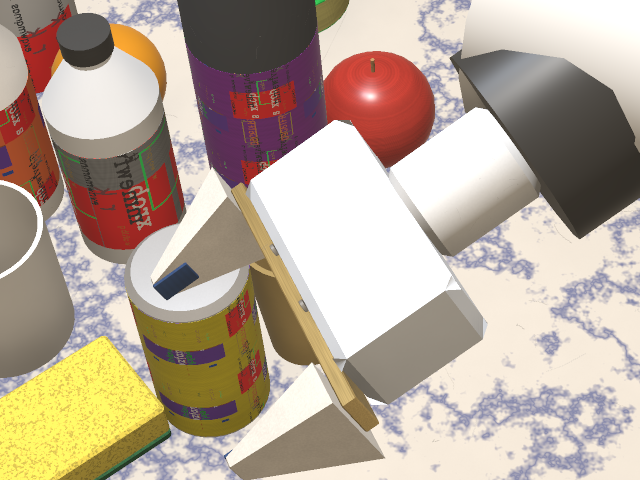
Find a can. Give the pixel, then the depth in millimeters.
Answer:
(200, 344), 793 millimeters

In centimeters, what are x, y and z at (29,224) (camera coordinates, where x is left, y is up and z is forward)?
(17.2, 0.9, 90.1)

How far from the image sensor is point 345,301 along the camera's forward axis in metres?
0.538

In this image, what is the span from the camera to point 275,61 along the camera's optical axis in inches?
32.86

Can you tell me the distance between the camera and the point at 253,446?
52.9 centimetres

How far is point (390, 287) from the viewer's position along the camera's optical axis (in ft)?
1.743

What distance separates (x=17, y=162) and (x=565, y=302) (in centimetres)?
34.4

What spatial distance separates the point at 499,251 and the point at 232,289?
221 millimetres

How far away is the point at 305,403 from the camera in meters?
0.518

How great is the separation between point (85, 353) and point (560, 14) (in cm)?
44.0

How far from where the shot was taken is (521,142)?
1.716ft

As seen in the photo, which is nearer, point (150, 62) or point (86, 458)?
point (86, 458)

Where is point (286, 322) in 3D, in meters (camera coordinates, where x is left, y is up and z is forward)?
(0.019, -0.046, 0.855)

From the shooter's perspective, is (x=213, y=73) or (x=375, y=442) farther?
(x=213, y=73)

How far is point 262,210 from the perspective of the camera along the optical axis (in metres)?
0.591

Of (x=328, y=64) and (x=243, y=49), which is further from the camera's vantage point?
(x=328, y=64)

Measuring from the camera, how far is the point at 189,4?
0.817m

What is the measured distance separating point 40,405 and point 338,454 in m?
0.363
